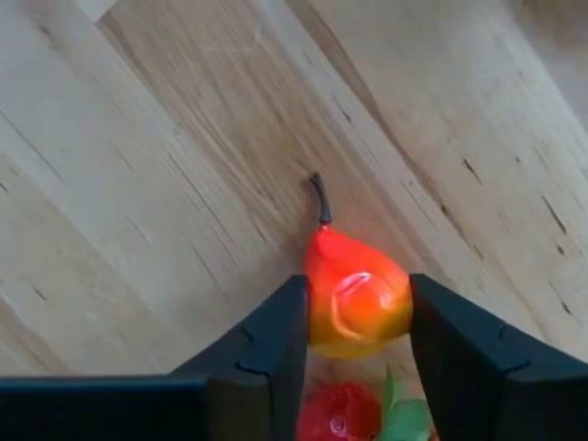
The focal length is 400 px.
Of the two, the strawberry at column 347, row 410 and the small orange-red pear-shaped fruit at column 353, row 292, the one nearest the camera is the small orange-red pear-shaped fruit.
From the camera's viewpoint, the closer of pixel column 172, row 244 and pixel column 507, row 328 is pixel column 507, row 328.
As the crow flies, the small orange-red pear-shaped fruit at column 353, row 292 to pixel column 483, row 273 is 5.0 cm.
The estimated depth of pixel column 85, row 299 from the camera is 12.7 cm.
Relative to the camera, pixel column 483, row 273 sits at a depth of 11.7 cm.
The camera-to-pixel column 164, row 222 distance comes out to 12.0 cm.
